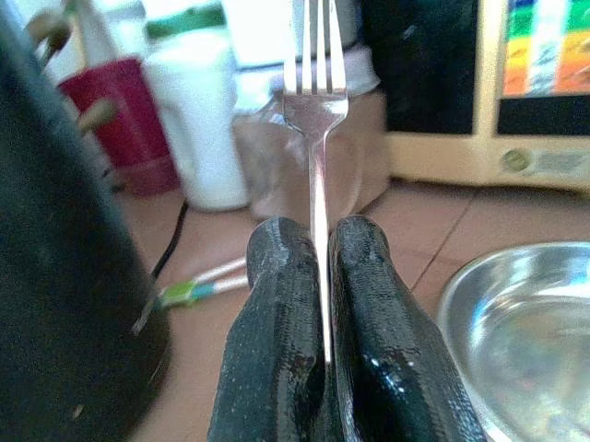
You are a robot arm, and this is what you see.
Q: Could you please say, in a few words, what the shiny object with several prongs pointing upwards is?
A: A metal fork
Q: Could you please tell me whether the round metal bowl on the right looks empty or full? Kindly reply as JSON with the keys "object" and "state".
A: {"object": "round metal bowl", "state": "empty"}
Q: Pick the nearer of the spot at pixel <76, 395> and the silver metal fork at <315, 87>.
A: silver metal fork at <315, 87>
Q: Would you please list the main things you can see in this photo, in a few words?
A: Fork, black gripper fingers, metal bowl, dark container, white and red containers, black cable
